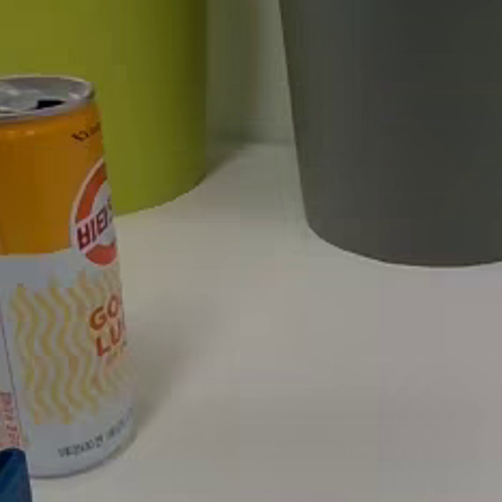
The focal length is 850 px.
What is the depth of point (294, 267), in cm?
45.8
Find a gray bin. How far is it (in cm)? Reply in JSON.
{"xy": [440, 7], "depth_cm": 39.5}
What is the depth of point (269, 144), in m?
0.653
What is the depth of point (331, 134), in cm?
45.2
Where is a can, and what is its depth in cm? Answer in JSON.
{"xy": [22, 187], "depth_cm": 25.4}
